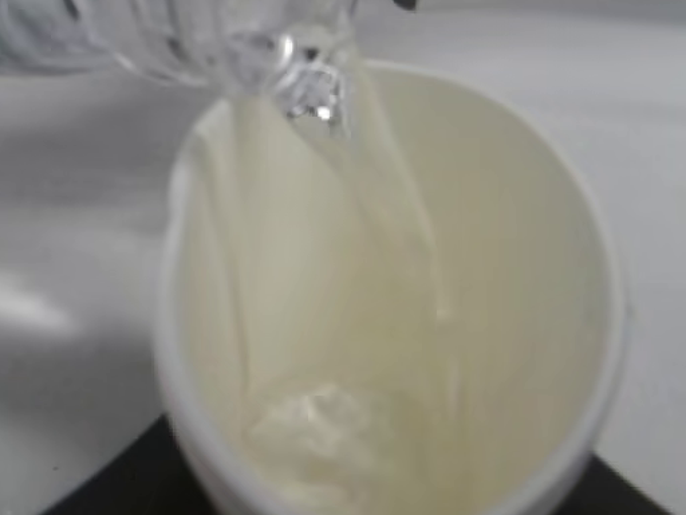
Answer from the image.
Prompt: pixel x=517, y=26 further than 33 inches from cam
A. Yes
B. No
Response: B. No

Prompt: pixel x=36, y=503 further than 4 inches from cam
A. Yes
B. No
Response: A. Yes

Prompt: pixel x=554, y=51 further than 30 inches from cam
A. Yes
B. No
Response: B. No

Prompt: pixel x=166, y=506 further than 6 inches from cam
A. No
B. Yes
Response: A. No

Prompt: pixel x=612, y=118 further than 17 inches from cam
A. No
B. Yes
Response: A. No

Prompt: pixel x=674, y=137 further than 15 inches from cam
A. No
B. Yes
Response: A. No

